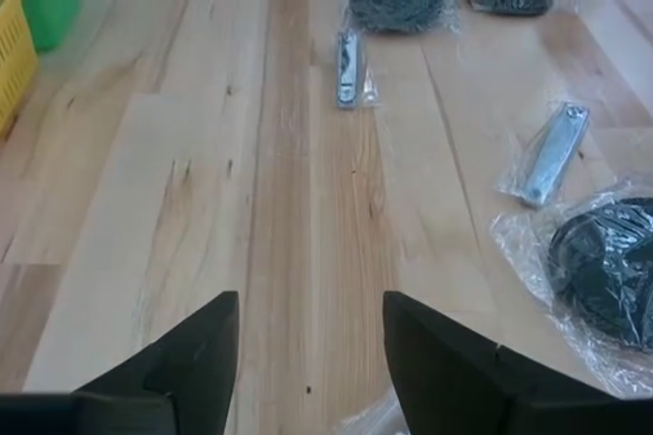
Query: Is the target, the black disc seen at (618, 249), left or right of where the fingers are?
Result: Right
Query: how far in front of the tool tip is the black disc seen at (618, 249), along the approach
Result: ~8.4 centimeters
